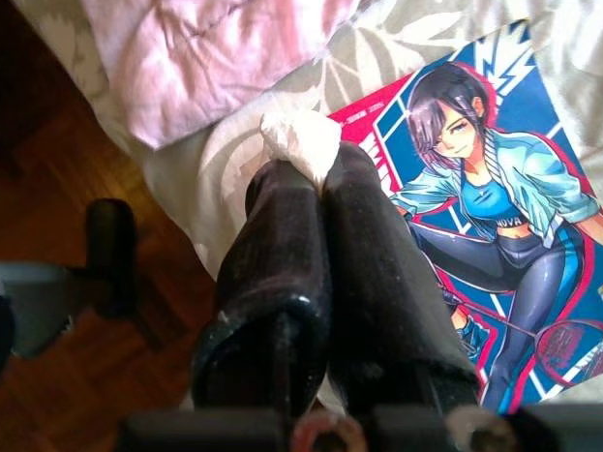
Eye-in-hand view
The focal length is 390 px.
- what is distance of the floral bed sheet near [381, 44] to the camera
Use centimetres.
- 21.2 cm
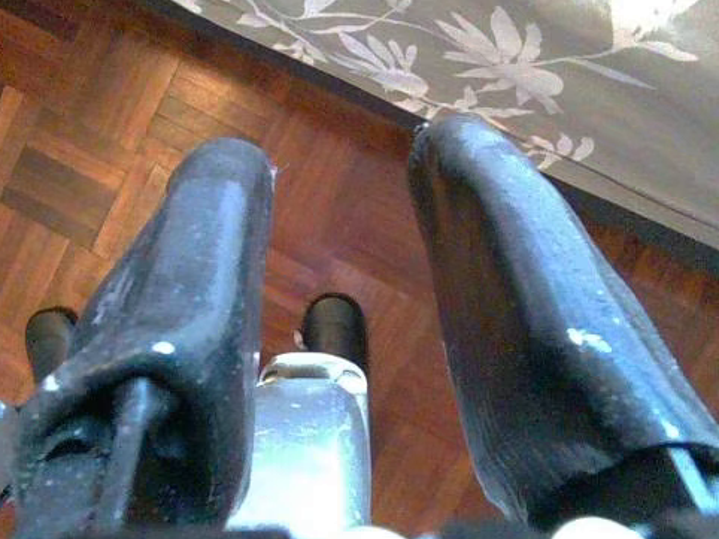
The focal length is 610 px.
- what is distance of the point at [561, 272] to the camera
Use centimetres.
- 6.3 cm
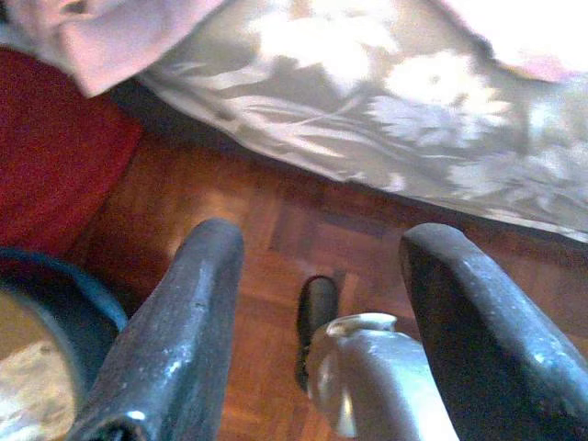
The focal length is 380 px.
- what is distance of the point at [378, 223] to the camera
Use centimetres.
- 66.7 cm
